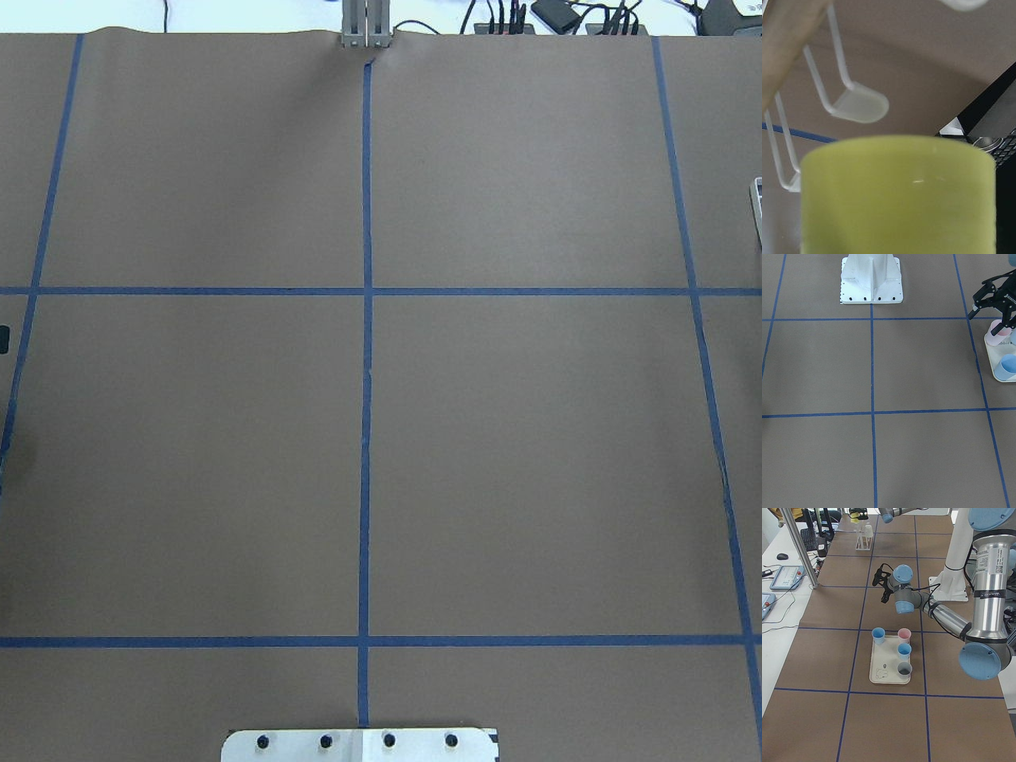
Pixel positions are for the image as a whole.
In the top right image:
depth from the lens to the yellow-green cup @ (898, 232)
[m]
0.098
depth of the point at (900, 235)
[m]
0.098
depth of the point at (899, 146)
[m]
0.101
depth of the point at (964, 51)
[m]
0.385
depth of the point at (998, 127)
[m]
0.589
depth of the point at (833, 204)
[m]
0.104
